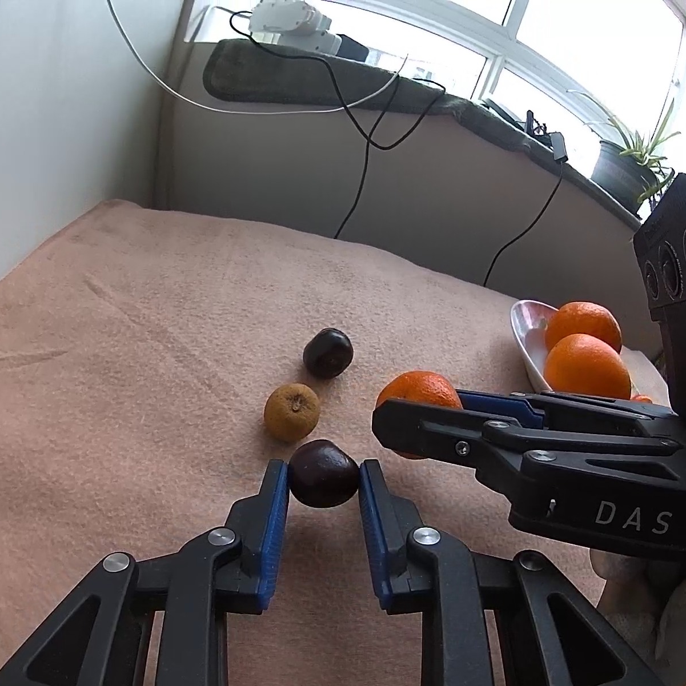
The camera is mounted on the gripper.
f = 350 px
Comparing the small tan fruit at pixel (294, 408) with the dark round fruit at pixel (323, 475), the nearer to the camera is the dark round fruit.
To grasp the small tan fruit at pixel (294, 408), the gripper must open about 2.4 cm.
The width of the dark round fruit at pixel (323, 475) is 2.5 cm.
